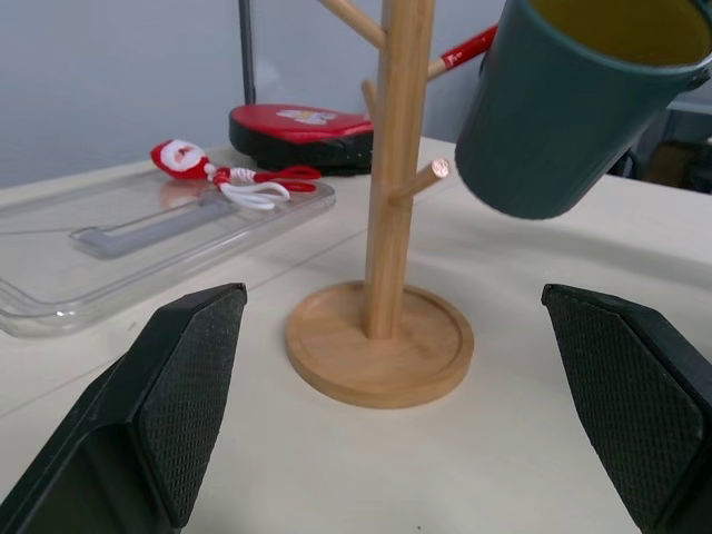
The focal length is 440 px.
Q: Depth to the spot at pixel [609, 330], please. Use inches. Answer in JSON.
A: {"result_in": 3.0}
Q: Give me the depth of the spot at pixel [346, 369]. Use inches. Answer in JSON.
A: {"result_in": 10.3}
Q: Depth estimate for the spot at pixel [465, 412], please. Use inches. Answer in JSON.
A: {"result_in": 9.8}
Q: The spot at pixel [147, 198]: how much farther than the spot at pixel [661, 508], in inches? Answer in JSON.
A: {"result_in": 16.4}
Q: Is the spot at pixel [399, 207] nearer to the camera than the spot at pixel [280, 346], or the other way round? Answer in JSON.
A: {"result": "spot at pixel [399, 207]"}
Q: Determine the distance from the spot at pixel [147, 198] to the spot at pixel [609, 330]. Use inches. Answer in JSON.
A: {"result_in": 19.5}
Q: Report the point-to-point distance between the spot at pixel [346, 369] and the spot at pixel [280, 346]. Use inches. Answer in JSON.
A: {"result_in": 2.2}
